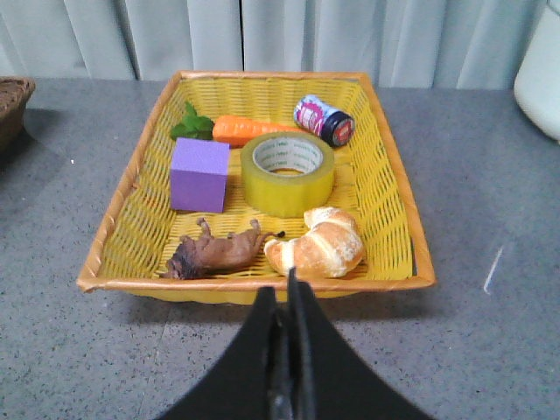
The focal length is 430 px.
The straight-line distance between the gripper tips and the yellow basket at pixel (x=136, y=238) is 334 mm.
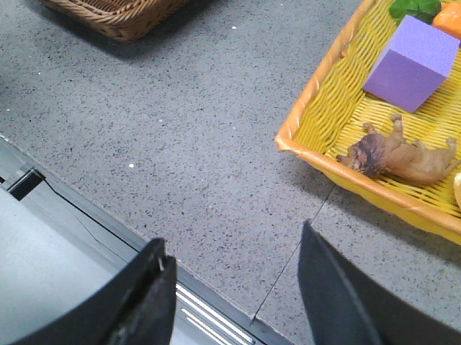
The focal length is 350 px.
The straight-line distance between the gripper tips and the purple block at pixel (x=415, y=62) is 305 mm.
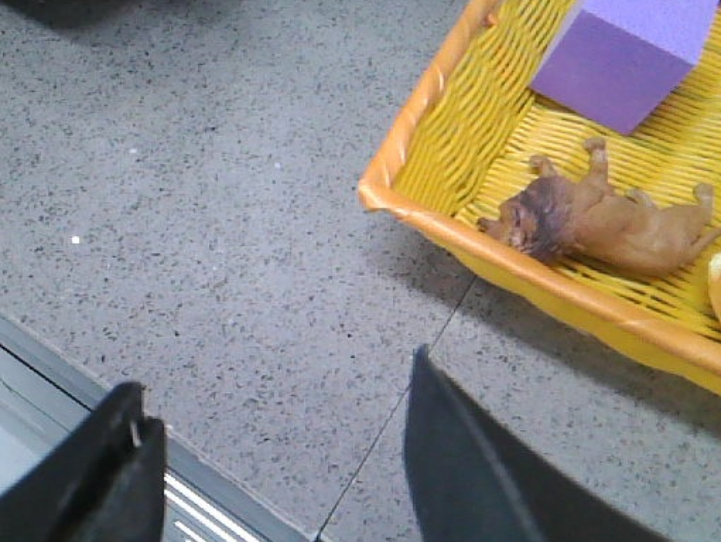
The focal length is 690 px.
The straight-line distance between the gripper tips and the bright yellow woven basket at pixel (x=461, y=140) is 254 mm.
